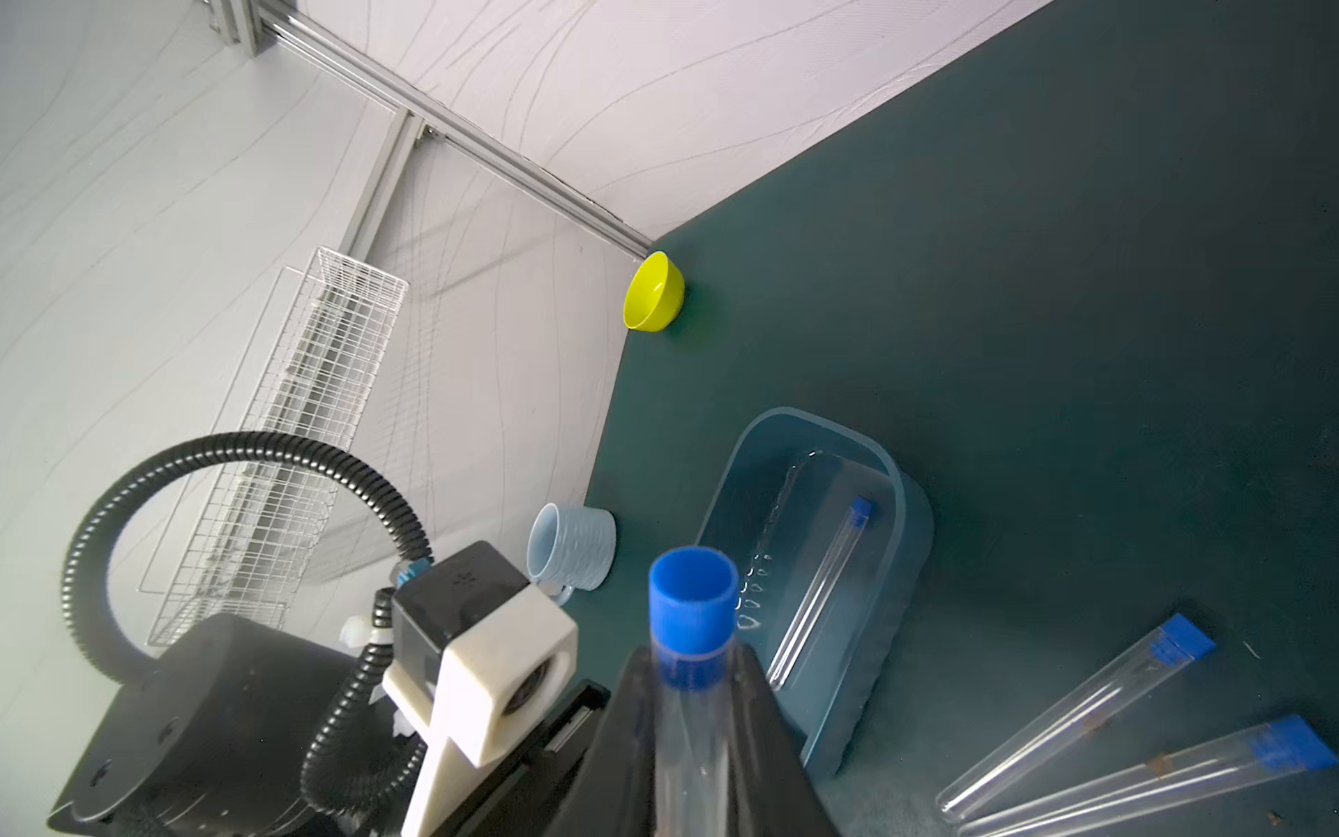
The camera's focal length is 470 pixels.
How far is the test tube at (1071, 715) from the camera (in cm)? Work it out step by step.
True size ≈ 15.8 cm
Edges: (938, 807), (1197, 628)
Size in pixels = √((1197 - 938)² + (807 - 628)²) = 315 px
Distance from the camera = focal length · true size / size in pixels = 470 · 15.8 / 315 = 23.6 cm
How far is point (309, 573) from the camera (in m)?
0.58
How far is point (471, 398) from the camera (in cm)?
69.2
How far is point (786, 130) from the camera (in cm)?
58.1
